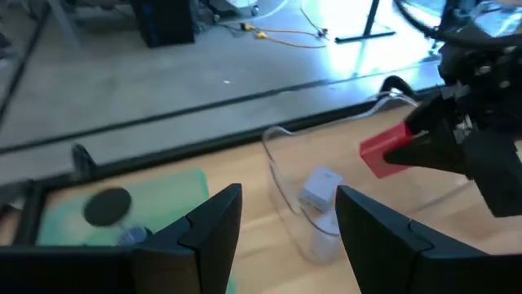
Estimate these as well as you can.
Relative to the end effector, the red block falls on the right.
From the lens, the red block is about 0.28 m away.
